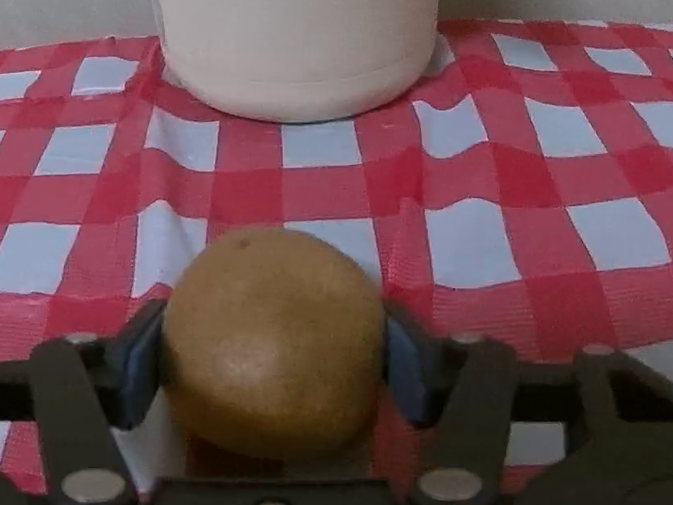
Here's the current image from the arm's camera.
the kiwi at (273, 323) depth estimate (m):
0.11
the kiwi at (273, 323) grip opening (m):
0.04
